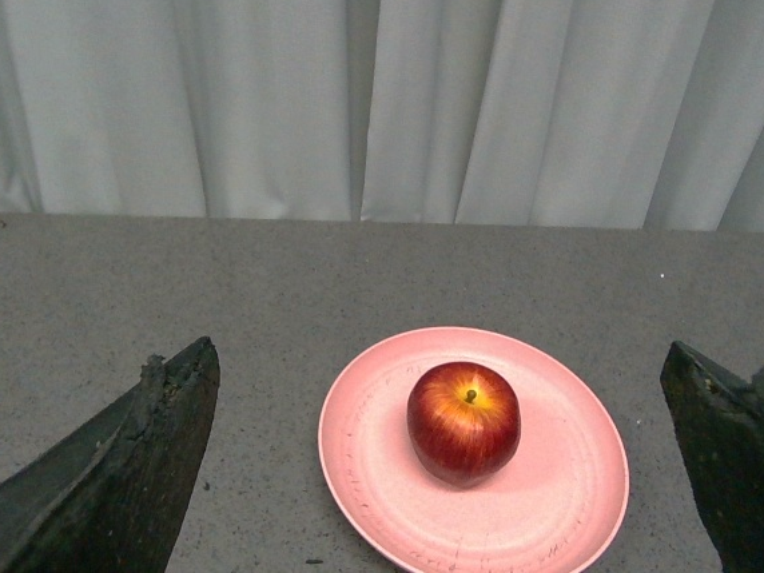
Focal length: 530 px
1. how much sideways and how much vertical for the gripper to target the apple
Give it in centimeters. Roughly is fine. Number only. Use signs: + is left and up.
(-4, -20)
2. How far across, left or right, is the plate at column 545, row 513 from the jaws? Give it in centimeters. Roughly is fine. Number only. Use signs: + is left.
-10
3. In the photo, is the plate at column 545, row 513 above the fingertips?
no
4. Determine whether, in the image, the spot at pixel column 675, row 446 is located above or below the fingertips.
below
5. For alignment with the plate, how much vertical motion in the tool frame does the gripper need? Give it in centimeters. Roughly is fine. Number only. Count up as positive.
-27
